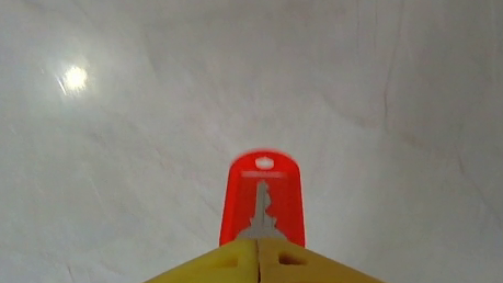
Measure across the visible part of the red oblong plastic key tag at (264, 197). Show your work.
Real size ≈ 2.0 cm
Edge pixels: (225, 197), (302, 198)
Apparent size = √((302 - 225)² + (198 - 197)²) = 77 px
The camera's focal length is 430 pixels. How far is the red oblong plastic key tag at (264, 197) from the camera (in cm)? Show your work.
Distance = focal length · real size / apparent size = 430 · 2.0 / 77 = 11.2 cm
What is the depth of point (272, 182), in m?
0.112
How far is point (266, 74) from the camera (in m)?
0.176
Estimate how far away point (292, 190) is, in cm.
11.3
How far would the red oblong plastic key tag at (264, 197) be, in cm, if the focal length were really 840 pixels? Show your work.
Distance = focal length · real size / apparent size = 840 · 2.0 / 77 = 21.8 cm
